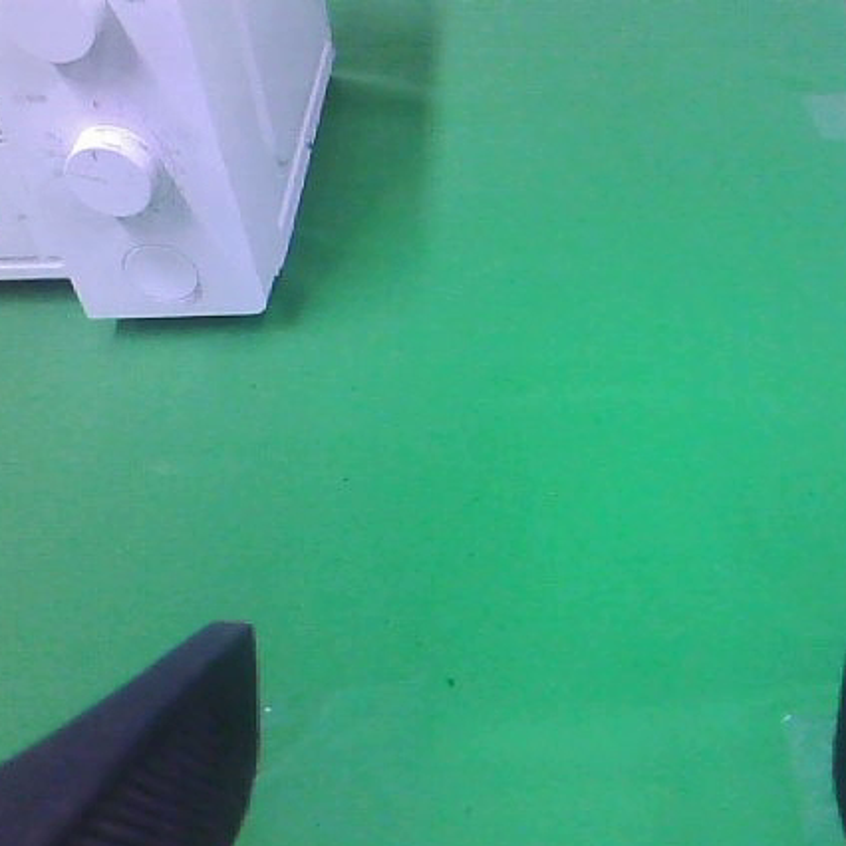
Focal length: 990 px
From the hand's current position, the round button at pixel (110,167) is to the left.
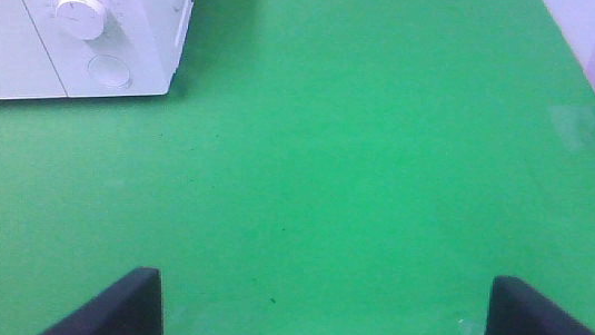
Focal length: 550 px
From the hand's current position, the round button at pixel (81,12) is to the left.
